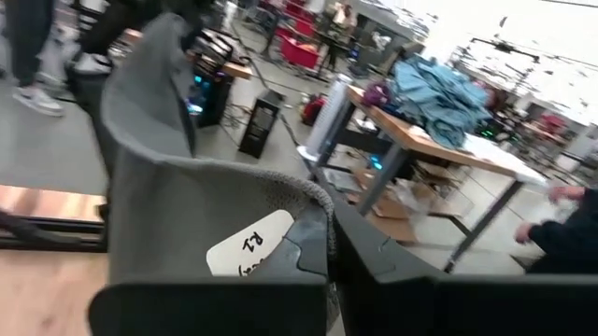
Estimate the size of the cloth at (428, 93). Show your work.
True span ~ 55.7 cm
Edges: (395, 71), (475, 126)
Span in the image = sqrt((475 - 395)**2 + (126 - 71)**2) = 97 px
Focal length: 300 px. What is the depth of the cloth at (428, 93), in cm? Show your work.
Depth = focal length * true span / span in the image = 300 * 55.7 / 97 = 172.3 cm
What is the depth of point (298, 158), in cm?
339.0
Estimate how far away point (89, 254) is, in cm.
64.1
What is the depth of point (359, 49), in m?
5.38
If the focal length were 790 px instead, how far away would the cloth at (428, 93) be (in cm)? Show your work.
Depth = focal length * true span / span in the image = 790 * 55.7 / 97 = 453.6 cm
